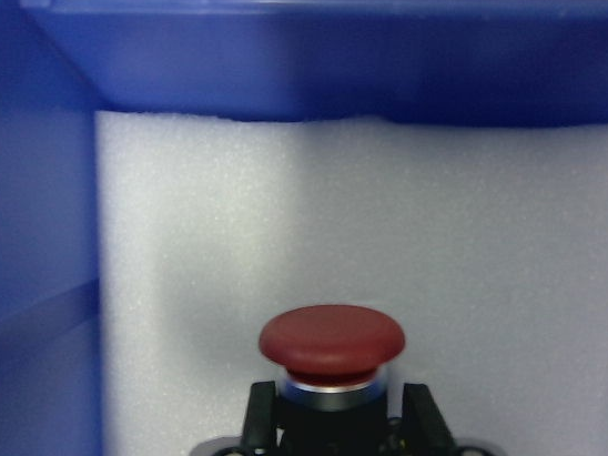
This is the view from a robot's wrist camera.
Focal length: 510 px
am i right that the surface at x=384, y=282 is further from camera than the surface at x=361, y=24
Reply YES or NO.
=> YES
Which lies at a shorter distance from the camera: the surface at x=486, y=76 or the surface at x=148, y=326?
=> The surface at x=486, y=76
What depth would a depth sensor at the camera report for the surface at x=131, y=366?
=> 0.166 m
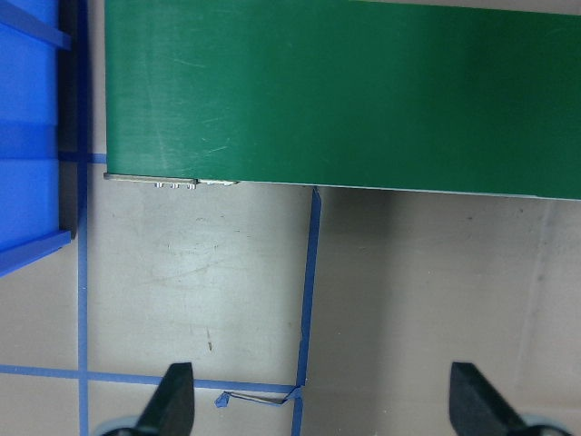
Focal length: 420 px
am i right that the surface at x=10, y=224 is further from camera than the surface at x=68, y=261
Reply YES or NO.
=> NO
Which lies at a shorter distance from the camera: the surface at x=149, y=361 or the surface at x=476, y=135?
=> The surface at x=476, y=135
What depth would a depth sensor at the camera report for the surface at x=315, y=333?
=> 0.458 m
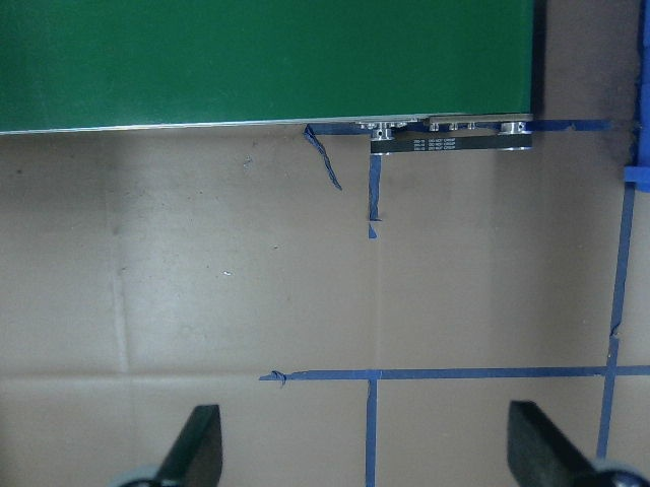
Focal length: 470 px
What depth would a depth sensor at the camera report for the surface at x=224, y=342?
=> 0.468 m
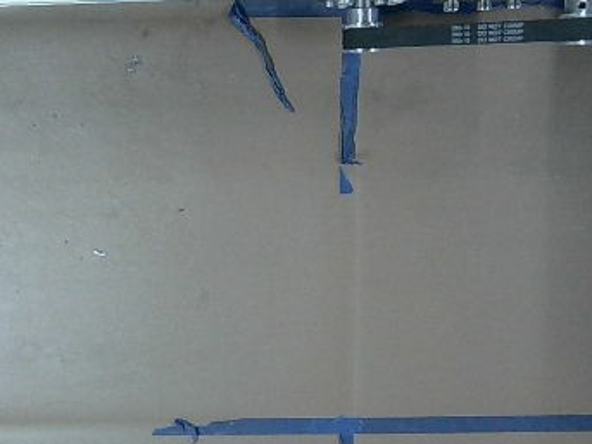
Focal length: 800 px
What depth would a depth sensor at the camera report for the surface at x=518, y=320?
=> 0.469 m
